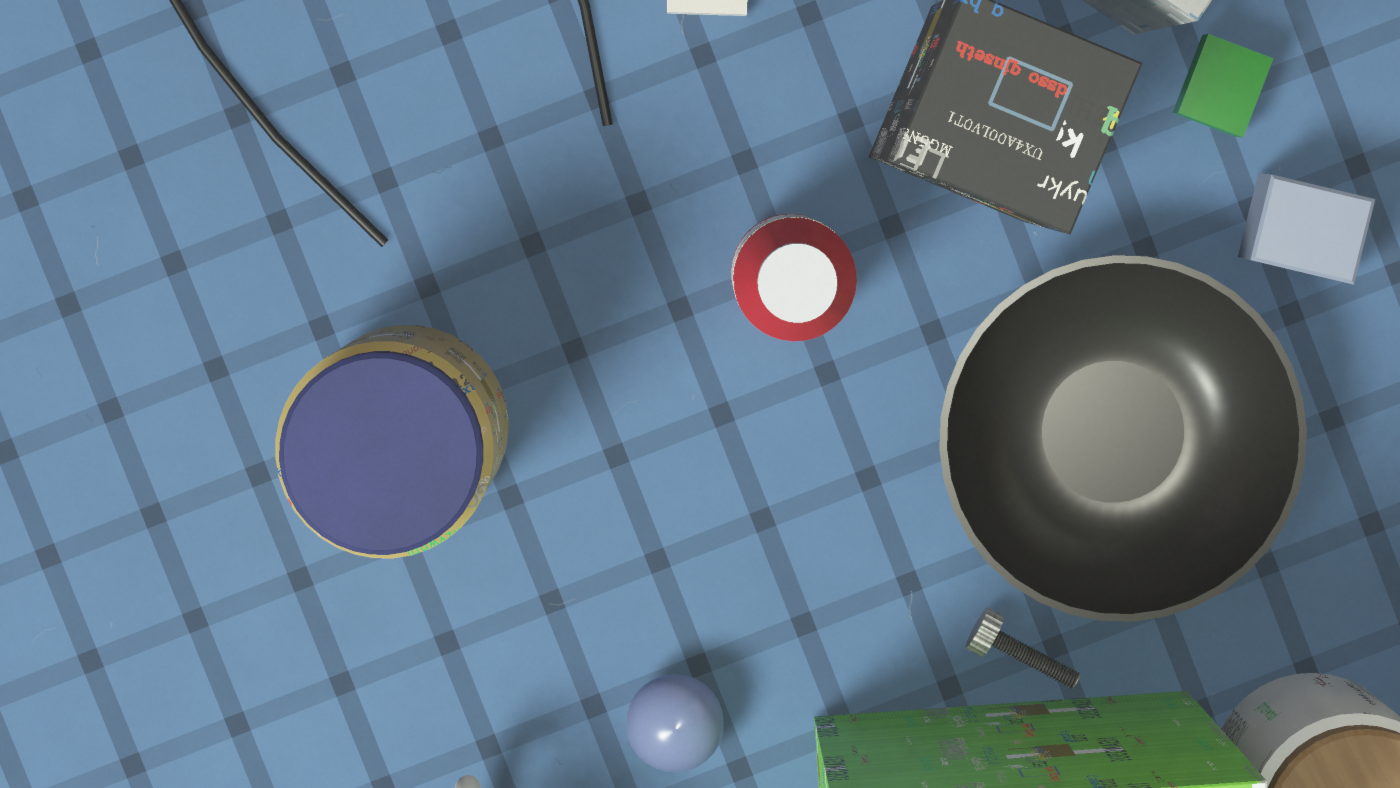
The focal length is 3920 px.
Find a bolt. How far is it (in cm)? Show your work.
Pixel: (1015, 648)
Endpoints: (974, 626), (1077, 681)
Span in the image = √((1077 − 974)² + (681 − 626)²) = 117 px
Physical span ≈ 4.9 cm
Distance = focal length × physical span / span in the image = 3920 × 4.9 / 117 = 164.2 cm
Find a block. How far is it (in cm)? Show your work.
Pixel: (1222, 85)
Endpoints: (1207, 125), (1238, 45)
Span in the image = √((1238 − 1207)² + (125 − 45)²) = 86 px
Physical span ≈ 3.4 cm
Distance = focal length × physical span / span in the image = 3920 × 3.4 / 86 = 155.0 cm
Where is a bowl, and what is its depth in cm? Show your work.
Pixel: (1123, 438)
Endpoints: (942, 464), (1304, 412)
Span in the image = √((1304 − 942)² + (464 − 412)²) = 366 px
Physical span ≈ 14.6 cm
Distance = focal length × physical span / span in the image = 3920 × 14.6 / 366 = 156.4 cm
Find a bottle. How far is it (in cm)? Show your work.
Pixel: (793, 277)
Endpoints: (747, 232), (838, 322)
Span in the image = √((838 − 747)² + (322 − 232)²) = 128 px
Physical span ≈ 5.0 cm
Distance = focal length × physical span / span in the image = 3920 × 5.0 / 128 = 153.1 cm
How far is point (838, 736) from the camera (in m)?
1.560
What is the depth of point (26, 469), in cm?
161.0
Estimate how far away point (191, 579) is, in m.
1.613
